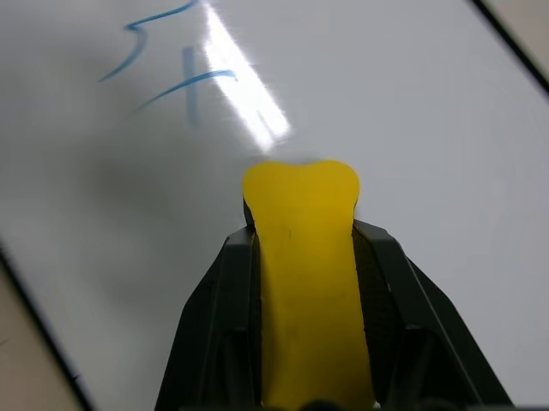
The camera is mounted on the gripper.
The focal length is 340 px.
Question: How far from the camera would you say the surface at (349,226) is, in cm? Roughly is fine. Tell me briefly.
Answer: The distance from the camera to the surface at (349,226) is 9 cm.

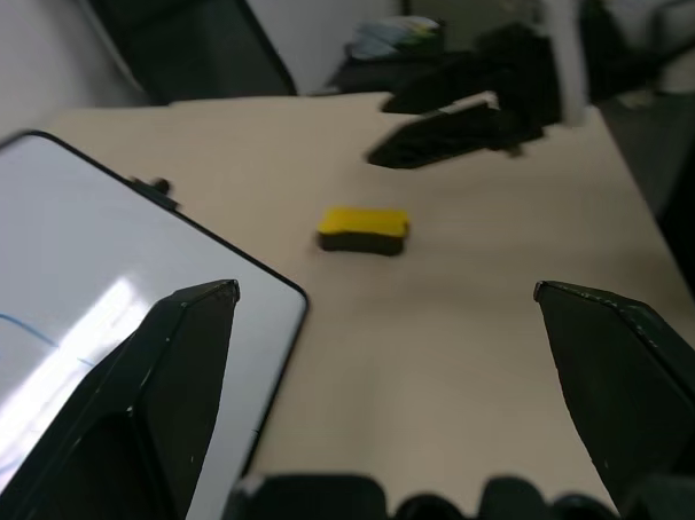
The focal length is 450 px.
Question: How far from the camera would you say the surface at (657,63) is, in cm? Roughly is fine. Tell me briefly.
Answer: The distance from the camera to the surface at (657,63) is 22 cm.

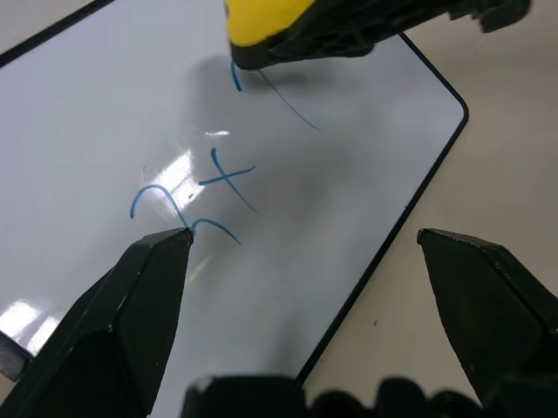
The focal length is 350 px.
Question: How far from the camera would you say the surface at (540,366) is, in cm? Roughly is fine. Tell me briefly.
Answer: The distance from the camera to the surface at (540,366) is 6 cm.

